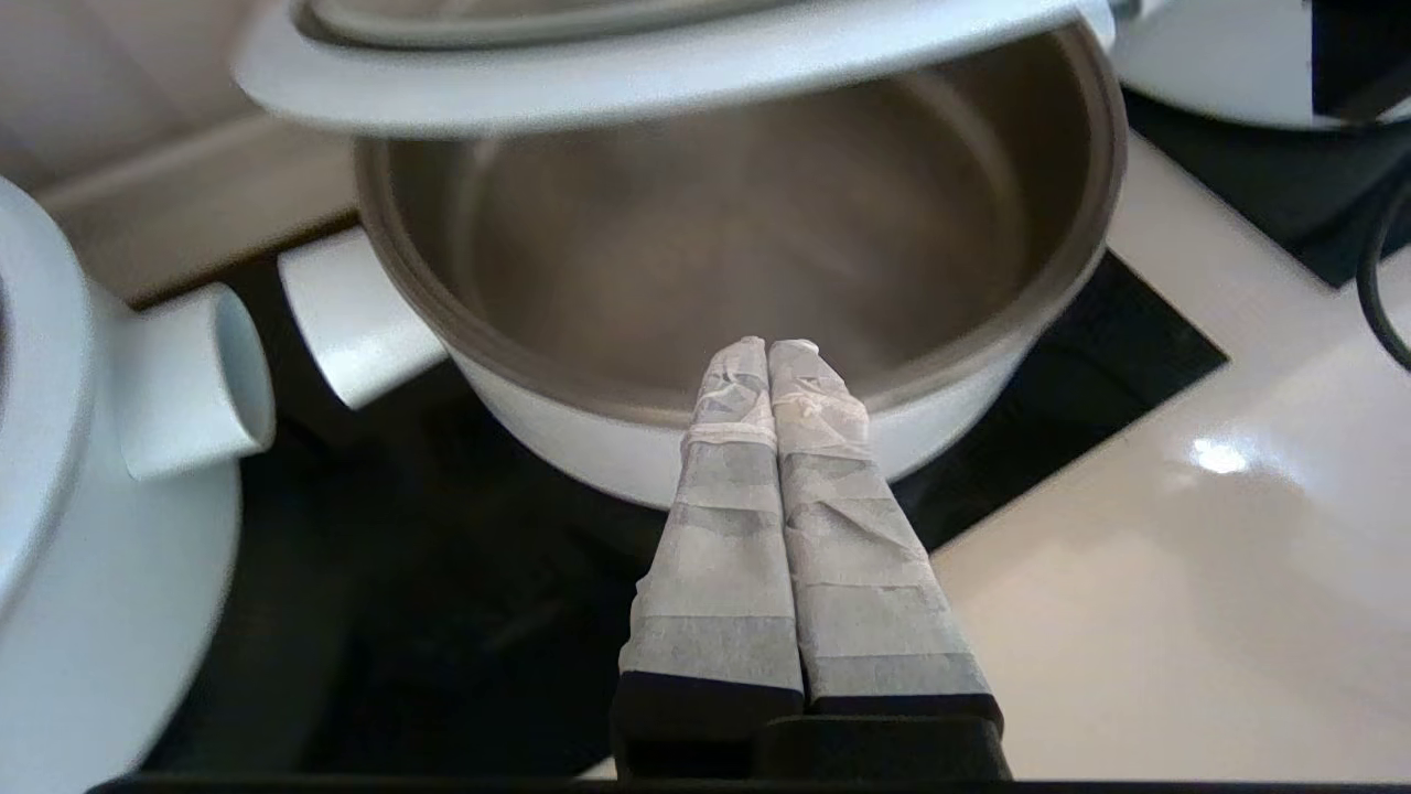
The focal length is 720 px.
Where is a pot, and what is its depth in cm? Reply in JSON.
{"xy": [869, 216], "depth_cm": 40.1}
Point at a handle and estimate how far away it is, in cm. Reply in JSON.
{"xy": [375, 345], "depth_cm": 27.6}
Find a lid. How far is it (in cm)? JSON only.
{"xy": [375, 67], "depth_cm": 16.9}
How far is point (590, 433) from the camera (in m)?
0.259
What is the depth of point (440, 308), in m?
0.251
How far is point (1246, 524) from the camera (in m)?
0.336
